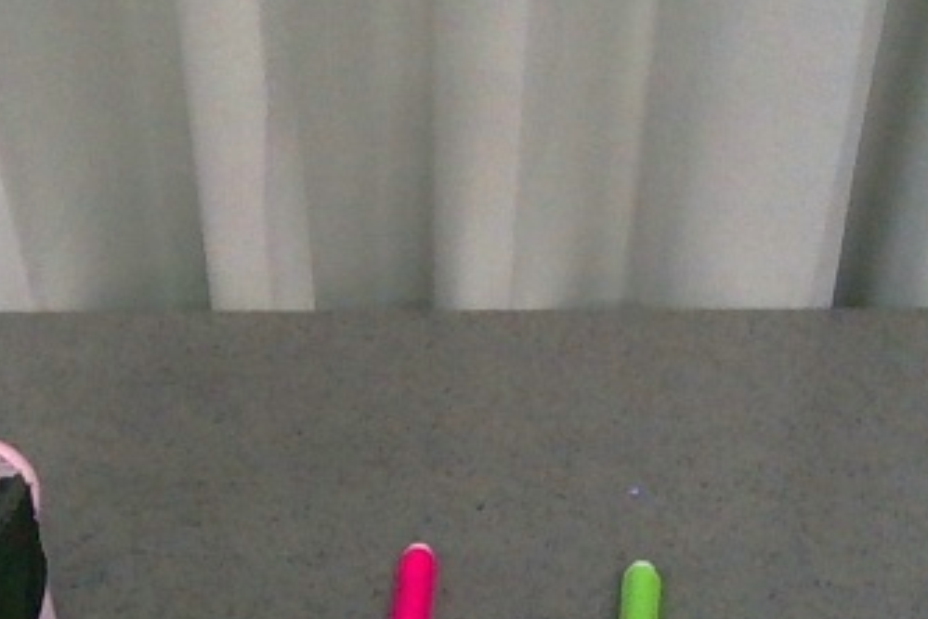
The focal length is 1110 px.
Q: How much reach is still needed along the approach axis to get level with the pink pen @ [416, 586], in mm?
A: About 257 mm.
